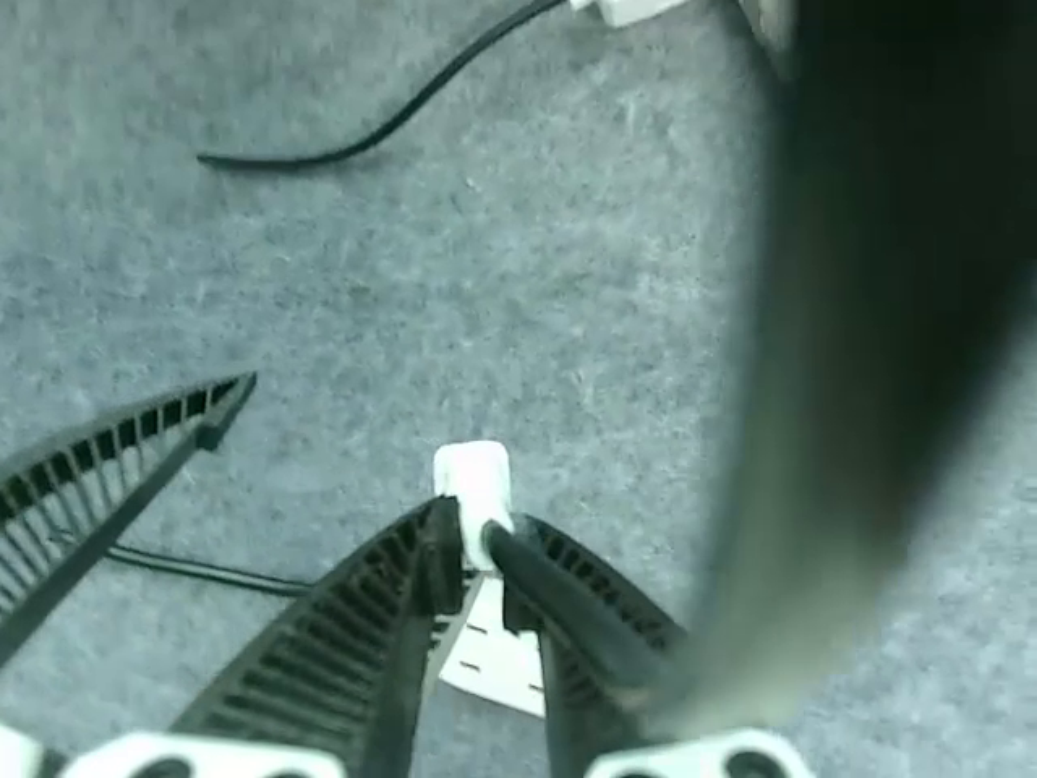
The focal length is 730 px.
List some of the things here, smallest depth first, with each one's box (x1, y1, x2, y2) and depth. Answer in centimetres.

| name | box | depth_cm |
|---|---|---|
| black cable | [481, 522, 663, 697] | 9.0 |
| white plastic part | [439, 575, 544, 718] | 22.3 |
| black cable | [52, 532, 313, 598] | 24.3 |

